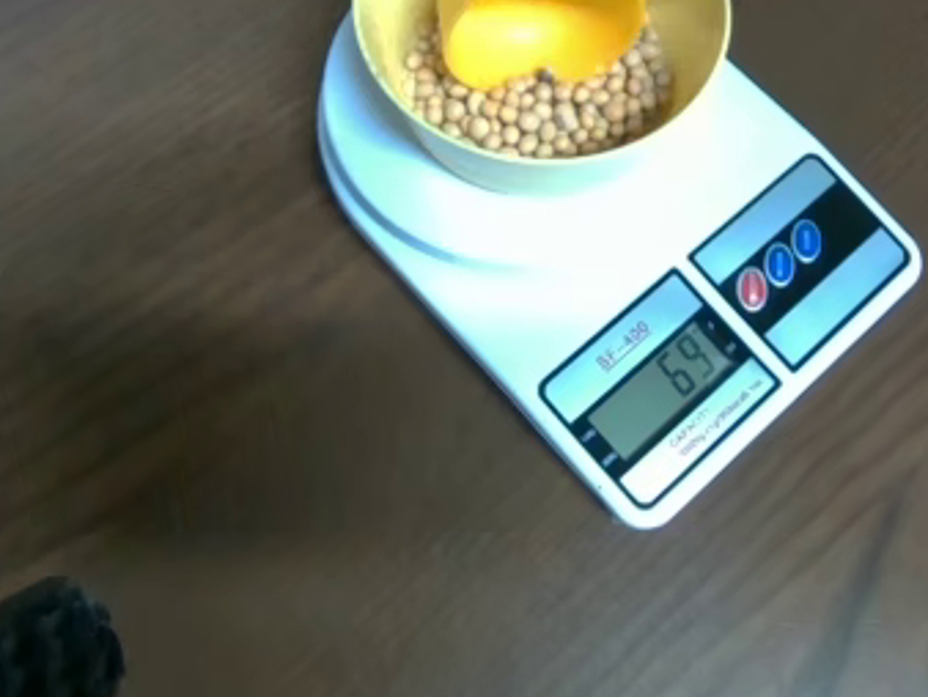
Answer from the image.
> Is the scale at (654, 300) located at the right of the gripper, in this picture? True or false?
true
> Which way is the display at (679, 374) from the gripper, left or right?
right
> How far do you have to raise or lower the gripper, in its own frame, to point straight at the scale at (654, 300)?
down: 5.7 cm
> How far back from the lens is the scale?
roughly 31.0 cm
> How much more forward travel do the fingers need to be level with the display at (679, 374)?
roughly 19.6 cm
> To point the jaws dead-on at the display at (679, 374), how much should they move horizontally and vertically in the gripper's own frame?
right: 4.9 cm and down: 7.7 cm
